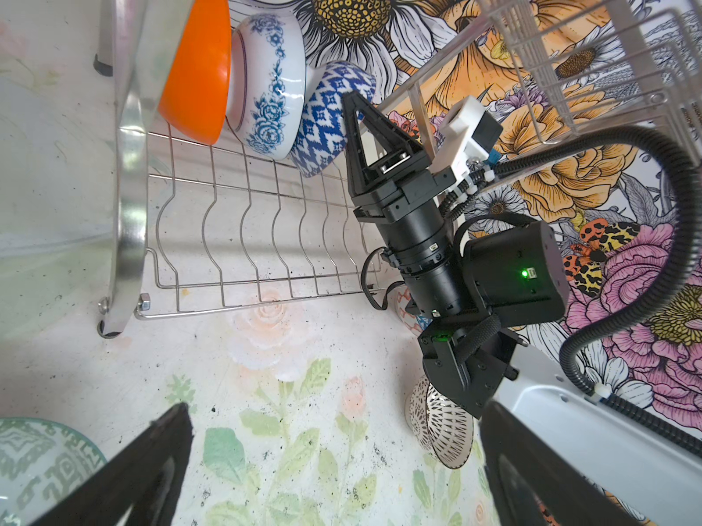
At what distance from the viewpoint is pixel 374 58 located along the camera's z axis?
0.445m

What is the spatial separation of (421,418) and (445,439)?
86 mm

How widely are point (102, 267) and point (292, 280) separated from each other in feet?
0.590

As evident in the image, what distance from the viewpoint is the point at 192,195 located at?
11.47 inches

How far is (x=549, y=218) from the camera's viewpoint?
0.711m

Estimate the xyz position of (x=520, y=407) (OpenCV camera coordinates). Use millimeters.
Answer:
(135, 108, 246)

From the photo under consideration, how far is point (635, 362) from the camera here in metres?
0.591

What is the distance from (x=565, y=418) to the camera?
0.235 m

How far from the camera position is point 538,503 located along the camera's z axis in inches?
3.28

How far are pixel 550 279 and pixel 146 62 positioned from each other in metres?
0.262

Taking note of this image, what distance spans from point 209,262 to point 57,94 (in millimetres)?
179

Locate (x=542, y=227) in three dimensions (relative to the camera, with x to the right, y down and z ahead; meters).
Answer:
(0.144, -0.026, 0.229)

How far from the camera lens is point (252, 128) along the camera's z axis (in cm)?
24.7

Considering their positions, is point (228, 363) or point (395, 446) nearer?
point (228, 363)

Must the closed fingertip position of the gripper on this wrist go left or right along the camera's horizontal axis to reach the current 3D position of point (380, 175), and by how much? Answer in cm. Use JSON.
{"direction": "right", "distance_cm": 2.9}

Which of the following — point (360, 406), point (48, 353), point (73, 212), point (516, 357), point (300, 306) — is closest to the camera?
point (48, 353)

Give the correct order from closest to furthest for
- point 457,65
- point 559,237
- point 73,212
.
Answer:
point 73,212 < point 457,65 < point 559,237

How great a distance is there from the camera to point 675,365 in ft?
1.825

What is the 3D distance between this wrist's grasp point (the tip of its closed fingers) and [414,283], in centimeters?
19.7

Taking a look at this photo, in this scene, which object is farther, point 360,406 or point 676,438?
point 360,406

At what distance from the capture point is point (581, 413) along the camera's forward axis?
23.1 centimetres

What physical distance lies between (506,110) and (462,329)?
0.506m

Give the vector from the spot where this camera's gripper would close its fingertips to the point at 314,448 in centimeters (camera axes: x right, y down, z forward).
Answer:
(-3.5, 13.6, 22.3)

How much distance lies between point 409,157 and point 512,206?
2.091ft

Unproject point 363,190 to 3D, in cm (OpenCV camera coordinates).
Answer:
(0.9, -5.7, 24.7)

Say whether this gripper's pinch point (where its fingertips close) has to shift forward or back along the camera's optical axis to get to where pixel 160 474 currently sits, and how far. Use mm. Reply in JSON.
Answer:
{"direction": "back", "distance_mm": 17}

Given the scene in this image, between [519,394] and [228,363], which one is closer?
[519,394]
